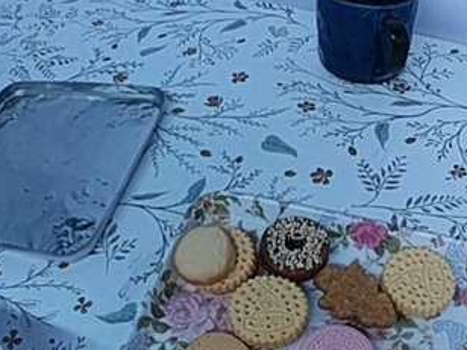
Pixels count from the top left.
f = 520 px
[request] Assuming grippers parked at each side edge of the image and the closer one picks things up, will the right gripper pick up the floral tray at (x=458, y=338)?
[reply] Yes.
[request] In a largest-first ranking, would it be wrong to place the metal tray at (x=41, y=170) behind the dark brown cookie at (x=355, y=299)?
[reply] Yes.
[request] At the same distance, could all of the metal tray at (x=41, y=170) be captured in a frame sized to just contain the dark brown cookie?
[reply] No.
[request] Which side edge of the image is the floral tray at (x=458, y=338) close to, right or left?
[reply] Right.
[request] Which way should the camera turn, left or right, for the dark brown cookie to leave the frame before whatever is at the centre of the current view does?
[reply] Left.
